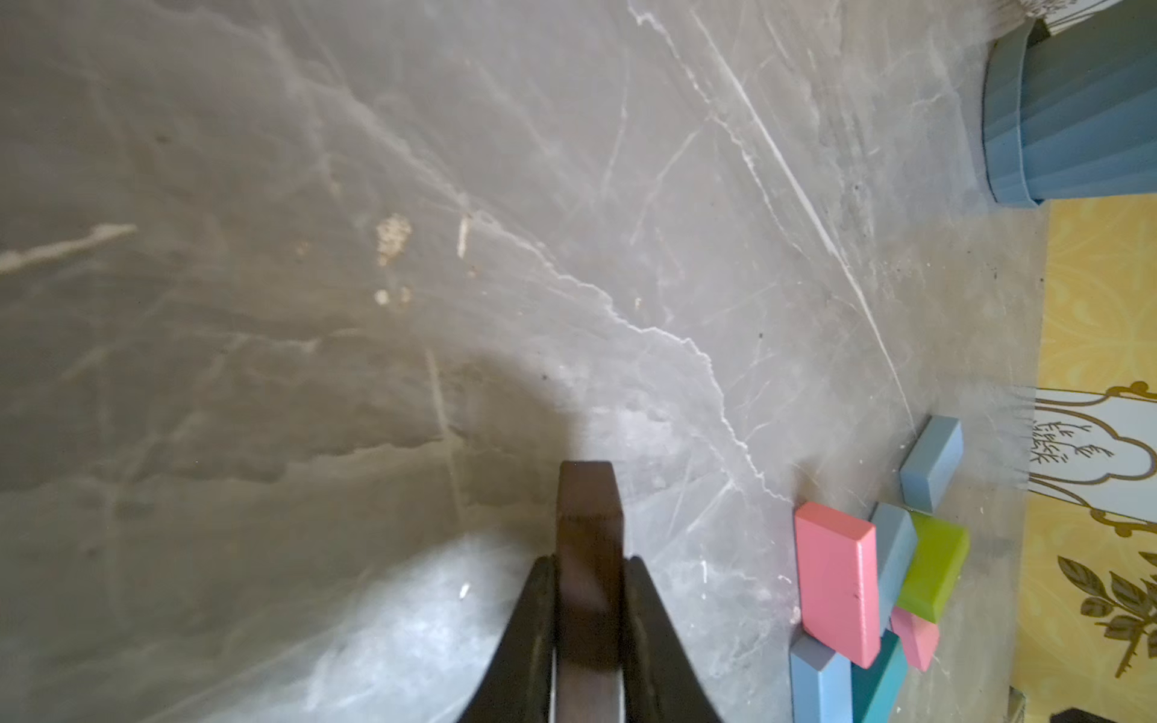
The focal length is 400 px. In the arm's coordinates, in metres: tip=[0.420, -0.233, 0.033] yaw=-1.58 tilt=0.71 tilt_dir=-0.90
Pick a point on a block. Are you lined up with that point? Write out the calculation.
Block: at (587, 520)
Going straight down, the gripper lands at: (582, 578)
Error right in the image: about -0.005 m
Error up in the image: about 0.018 m
Image right, in the arm's axes = (cos(yaw), sin(yaw)) = (cos(-1.58), sin(-1.58)) = (-0.009, -1.000)
Image up, in the arm's axes = (-sin(yaw), cos(yaw)) = (1.000, -0.009)
Move = error right * image right + error up * image up = -0.005 * (-0.009, -1.000) + 0.018 * (1.000, -0.009) = (0.018, 0.005) m
Target = tip + move = (0.420, -0.233) + (0.018, 0.005) = (0.438, -0.228) m
Distance to move = sqrt(0.018^2 + 0.005^2) = 0.019 m
Lined up (within 0.02 m)? 0.019 < 0.02, so yes
